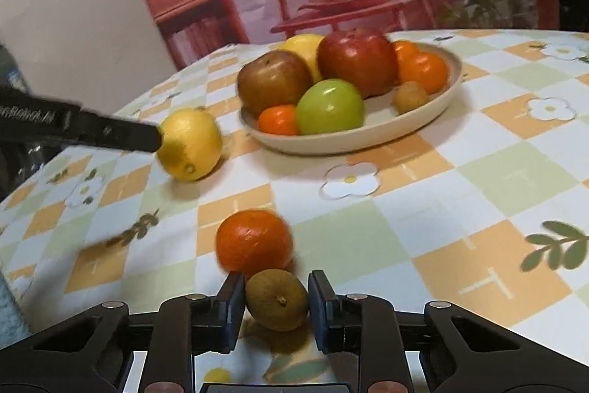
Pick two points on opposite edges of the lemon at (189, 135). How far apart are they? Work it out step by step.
Actual size: about 5.8 cm
Edges: (189, 108), (189, 180)
Size in pixels = 180 - 108 = 72 px
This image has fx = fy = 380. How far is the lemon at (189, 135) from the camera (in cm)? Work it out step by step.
Depth = focal length * actual size / size in pixels = 380 * 5.8 / 72 = 30.6 cm
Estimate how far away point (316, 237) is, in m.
0.209
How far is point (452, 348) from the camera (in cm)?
6.7
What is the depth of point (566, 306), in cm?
11.6
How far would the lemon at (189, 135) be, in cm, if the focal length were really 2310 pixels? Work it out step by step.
Depth = focal length * actual size / size in pixels = 2310 * 5.8 / 72 = 186.1 cm
